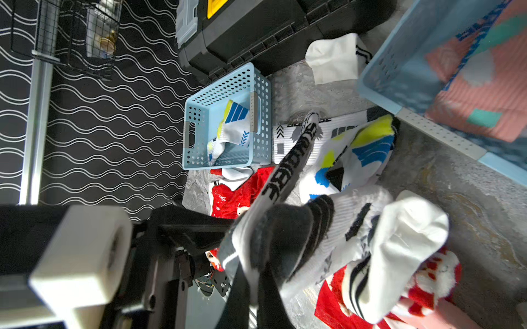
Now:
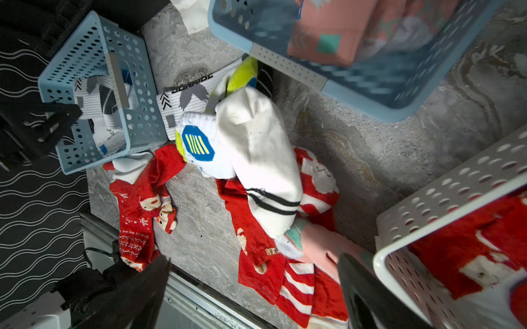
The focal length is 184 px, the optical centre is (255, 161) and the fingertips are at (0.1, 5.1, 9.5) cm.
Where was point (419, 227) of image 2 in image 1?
out of view
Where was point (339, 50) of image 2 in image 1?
[498, 126]
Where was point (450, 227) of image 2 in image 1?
out of view
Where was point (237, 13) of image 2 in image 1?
[378, 78]
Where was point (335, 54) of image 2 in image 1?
[492, 129]
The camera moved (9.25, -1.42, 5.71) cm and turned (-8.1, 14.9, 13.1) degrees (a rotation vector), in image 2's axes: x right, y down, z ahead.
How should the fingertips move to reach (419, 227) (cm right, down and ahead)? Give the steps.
Same point in image 1: out of view, so can't triangulate
Depth by eye ≈ 15.0 cm
Right of the camera ≈ 13.4 cm
Down from the camera ≈ 5.1 cm
Offset = (right, down, depth) - fingertips = (13.4, 5.1, 15.0) - (0.1, 5.1, 9.5) = (13.3, 0.0, 5.5) cm
Between the fingers? no
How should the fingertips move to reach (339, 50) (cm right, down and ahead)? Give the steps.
Same point in image 1: (498, 126)
Lens distortion: small
Corrected for the turn = (498, 126) rotated by (8.1, -14.9, -13.1) degrees = (394, 70)
Parallax in x = 394 - 339 = 55 px
Pixels from centre = 394 - 255 = 139 px
Depth = (focal length · move right - pixels from centre · move ahead) / parallax = (184 · 9.25 - 139 · 5.71) / 55 = (1702 - 793.69) / 55 = 908.31 / 55 = 16.5 cm
Right of the camera ≈ 7.6 cm
Down from the camera ≈ -9.3 cm
Offset = (right, down, depth) - fingertips = (7.6, -9.3, 16.5) - (0.1, 5.1, 9.5) = (7.5, -14.4, 7.0) cm
Between the fingers? no
